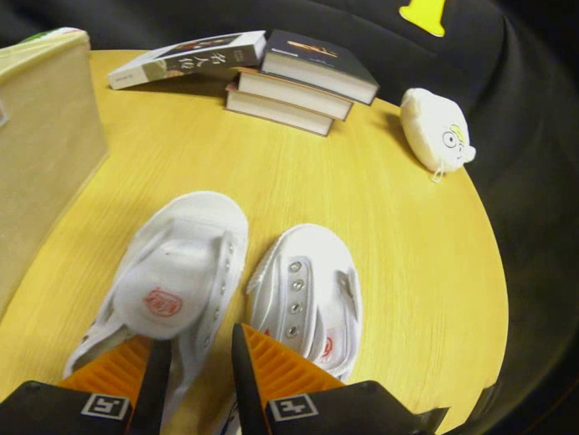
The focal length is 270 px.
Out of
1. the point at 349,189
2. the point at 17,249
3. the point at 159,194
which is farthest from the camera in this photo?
the point at 349,189

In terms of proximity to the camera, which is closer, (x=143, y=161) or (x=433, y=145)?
(x=143, y=161)

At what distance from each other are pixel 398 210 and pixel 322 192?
0.372 feet

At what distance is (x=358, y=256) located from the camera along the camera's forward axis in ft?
0.89

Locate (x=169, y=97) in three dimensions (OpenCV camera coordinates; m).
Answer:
(-0.181, -0.228, 0.375)

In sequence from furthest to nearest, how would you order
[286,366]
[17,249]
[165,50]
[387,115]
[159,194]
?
[387,115] > [165,50] > [159,194] > [17,249] > [286,366]

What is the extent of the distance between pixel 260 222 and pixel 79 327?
0.19 m

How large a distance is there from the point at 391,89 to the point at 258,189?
678 millimetres

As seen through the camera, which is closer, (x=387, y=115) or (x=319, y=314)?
(x=319, y=314)

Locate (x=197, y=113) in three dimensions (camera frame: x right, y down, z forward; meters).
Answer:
(-0.126, -0.177, 0.360)

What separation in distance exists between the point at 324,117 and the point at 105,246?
1.153 feet

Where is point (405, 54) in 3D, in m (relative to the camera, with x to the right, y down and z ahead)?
(0.388, -0.519, 0.609)

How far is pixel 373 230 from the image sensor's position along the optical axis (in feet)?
1.00

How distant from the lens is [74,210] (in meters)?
0.20

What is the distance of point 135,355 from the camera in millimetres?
95

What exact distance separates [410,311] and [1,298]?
37.2 centimetres

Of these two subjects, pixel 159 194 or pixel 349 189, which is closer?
pixel 159 194

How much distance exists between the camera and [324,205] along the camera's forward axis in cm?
30.5

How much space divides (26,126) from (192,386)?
0.25 meters

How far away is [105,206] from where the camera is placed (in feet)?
0.71

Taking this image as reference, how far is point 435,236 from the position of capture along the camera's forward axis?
0.34 meters

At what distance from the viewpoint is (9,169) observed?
4.36 inches

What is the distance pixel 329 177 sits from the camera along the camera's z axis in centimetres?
34.2
